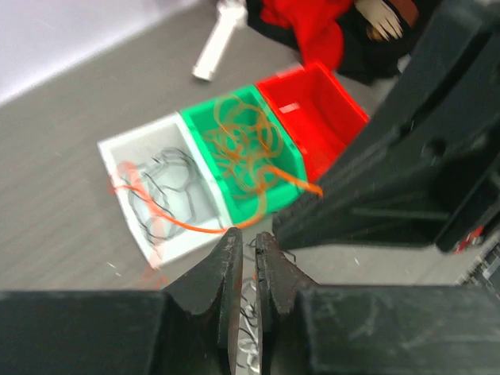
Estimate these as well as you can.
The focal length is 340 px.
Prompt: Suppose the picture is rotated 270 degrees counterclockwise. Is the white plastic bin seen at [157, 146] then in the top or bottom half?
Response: Top

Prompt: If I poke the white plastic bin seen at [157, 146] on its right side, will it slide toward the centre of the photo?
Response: No

